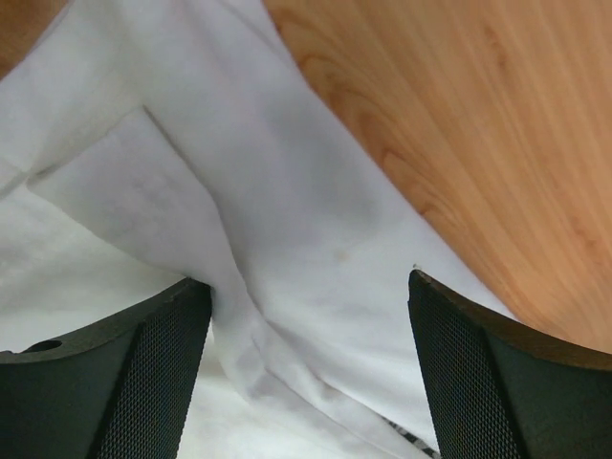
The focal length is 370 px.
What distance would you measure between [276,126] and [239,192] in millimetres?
32

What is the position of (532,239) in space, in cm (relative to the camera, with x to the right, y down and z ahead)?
(13.3, 0.4, 22.4)

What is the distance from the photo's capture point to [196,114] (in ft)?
0.46

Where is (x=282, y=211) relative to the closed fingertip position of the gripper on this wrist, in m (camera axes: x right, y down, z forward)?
(-0.013, -0.030, 0.022)

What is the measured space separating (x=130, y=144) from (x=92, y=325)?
0.07 m

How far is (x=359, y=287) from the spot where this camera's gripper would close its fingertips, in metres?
0.05

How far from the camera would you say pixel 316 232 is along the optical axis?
17.8cm

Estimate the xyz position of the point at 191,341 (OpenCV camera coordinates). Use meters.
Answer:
(-0.041, 0.037, 0.125)

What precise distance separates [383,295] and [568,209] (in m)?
0.13

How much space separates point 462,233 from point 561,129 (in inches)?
2.96

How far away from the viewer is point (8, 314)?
0.15 meters

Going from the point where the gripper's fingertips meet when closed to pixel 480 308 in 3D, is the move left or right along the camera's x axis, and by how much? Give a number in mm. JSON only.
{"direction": "right", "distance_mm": 49}

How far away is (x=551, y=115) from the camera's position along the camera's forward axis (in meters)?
0.19

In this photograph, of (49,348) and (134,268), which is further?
(134,268)

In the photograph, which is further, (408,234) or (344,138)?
(408,234)

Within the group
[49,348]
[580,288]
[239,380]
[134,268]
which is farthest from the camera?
[580,288]

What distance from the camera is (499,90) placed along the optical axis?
7.01 inches

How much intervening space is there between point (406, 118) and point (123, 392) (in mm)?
152

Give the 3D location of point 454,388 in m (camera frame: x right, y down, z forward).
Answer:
(0.039, 0.043, 0.102)

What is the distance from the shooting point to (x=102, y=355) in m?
0.07

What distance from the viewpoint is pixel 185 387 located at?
0.396ft

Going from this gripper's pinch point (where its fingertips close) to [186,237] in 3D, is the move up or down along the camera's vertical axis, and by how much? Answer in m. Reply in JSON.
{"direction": "up", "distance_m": 0.018}

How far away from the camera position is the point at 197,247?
15.4cm

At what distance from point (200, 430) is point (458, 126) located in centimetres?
21.0

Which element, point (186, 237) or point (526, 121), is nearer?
point (186, 237)

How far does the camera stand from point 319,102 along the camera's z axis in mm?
157

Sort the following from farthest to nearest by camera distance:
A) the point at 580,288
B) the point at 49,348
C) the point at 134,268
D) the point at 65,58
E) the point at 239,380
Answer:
the point at 580,288
the point at 239,380
the point at 134,268
the point at 65,58
the point at 49,348
